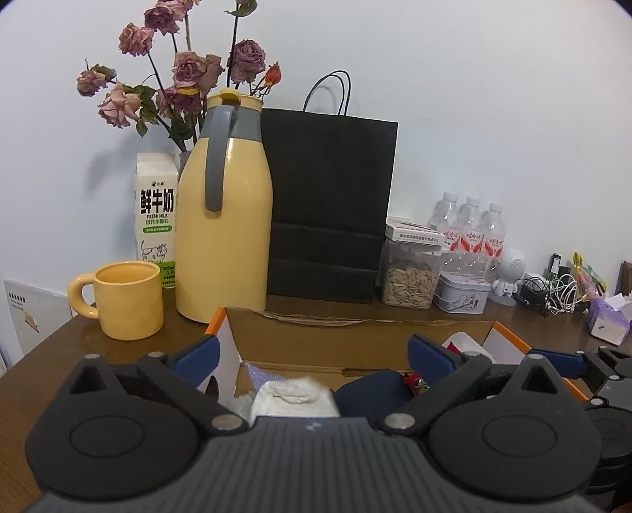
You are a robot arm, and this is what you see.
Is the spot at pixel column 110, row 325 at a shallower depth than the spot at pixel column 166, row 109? Yes.
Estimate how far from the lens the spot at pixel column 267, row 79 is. 34.3 centimetres.
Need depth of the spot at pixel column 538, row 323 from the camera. 50.7 centimetres.
